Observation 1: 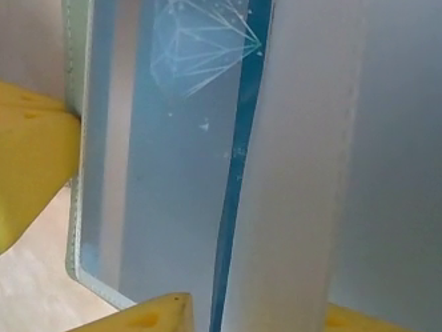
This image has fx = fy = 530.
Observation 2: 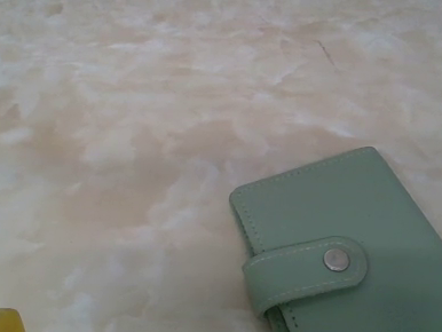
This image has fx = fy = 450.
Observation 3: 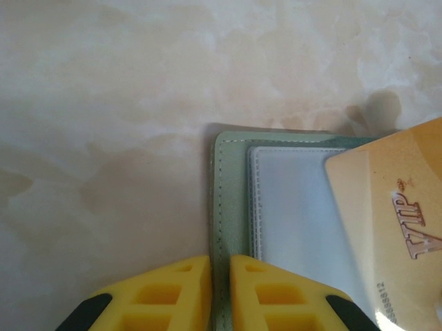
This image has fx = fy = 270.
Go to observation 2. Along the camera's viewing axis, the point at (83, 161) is 23.4 cm out.
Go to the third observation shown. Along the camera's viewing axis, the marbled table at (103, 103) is 7.9 cm out.
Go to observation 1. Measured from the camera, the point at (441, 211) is 9.2 cm away.
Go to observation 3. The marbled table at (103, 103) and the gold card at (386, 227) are 11.4 cm apart.
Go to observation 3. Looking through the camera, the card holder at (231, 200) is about 9.4 cm away.
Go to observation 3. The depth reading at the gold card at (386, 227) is 10.8 cm.
